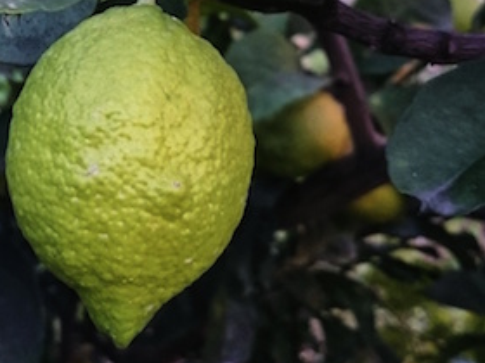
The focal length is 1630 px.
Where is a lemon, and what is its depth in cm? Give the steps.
Location: (130, 161)
Edges: (120, 344), (141, 6)
Span in pixels = √((141 - 120)² + (344 - 6)²) = 339 px
Physical span ≈ 9.0 cm
Distance from the camera = focal length × physical span / span in pixels = 1630 × 9.0 / 339 = 43.3 cm
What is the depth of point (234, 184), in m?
0.443
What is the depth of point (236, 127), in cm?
44.6
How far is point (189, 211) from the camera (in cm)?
43.1
